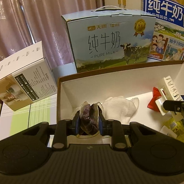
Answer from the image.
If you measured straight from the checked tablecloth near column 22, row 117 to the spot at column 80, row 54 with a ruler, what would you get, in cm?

26.2 cm

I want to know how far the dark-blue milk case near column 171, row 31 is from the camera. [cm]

26.8 cm

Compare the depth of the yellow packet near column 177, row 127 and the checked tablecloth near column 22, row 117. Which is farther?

The checked tablecloth

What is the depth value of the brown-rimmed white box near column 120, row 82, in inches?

9.2 in

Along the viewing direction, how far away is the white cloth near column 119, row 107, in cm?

22.0 cm

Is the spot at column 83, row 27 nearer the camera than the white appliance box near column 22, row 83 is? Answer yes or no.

Yes

